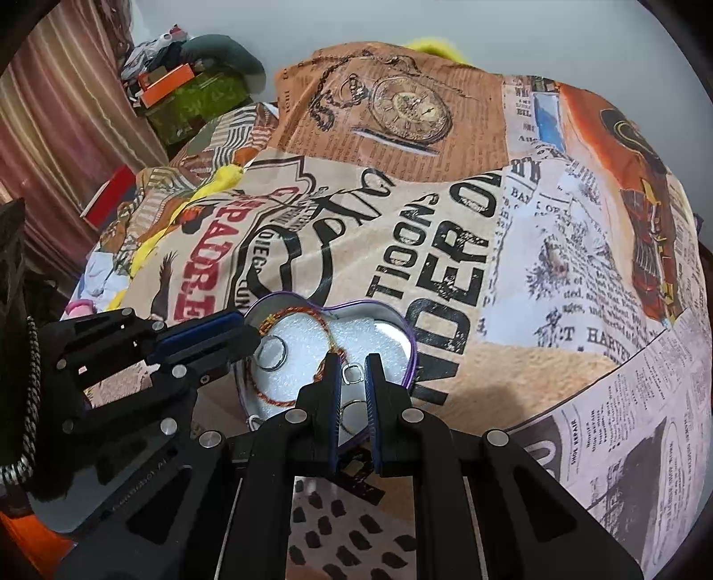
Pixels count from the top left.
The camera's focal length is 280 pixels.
Looking at this photo, what's the depth of the spot at pixel column 512, row 288? 15.5 cm
Can you estimate how far the spot at pixel column 246, row 381 is from the spot at pixel column 512, row 392? 14.4 cm
Report the depth value at the spot at pixel column 521, row 195. 19.0 cm
Which one is farther, camera-wise: the spot at pixel column 246, row 381 or the spot at pixel column 359, row 486? the spot at pixel column 246, row 381
Quick check: how far is the spot at pixel column 359, row 486 from the spot at pixel column 494, row 314? 12.4 cm
Find the distance between the spot at pixel column 494, row 314 and the camera. 15.2 cm
Quick one: depth of the spot at pixel column 512, row 392? 11.5 cm
